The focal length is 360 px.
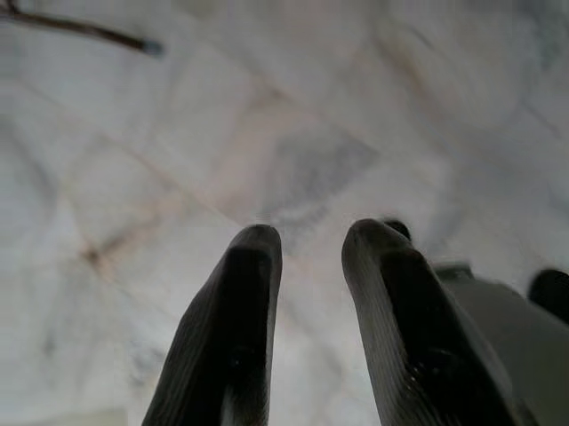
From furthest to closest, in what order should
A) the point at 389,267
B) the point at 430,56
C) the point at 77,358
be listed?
1. the point at 77,358
2. the point at 430,56
3. the point at 389,267

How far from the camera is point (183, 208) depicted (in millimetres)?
707

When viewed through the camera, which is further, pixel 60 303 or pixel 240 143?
pixel 60 303

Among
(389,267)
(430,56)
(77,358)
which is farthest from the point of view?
(77,358)

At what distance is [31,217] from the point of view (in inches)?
32.32

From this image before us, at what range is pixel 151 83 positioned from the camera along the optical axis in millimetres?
787

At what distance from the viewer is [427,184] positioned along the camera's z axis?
0.628 meters

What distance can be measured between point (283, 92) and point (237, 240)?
0.629 m

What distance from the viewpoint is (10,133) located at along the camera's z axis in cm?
84.3

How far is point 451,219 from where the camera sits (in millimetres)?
625

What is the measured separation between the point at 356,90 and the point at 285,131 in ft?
0.480

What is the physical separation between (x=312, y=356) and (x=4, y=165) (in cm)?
82.0

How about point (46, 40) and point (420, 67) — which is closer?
point (420, 67)

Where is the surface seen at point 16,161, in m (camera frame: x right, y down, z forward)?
(-0.632, -0.120, 0.838)

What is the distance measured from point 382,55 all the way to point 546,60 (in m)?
0.265

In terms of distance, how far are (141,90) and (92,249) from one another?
0.361m

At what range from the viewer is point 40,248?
2.655ft

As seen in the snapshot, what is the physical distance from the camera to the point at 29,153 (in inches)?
32.86

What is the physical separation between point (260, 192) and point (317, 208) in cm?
11.0

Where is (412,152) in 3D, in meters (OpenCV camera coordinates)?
(0.215, -0.107, 0.631)

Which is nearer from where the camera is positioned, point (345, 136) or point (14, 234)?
point (345, 136)

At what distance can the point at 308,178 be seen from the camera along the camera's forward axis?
0.661 meters

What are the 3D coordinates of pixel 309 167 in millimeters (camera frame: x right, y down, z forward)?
(39, -84, 660)
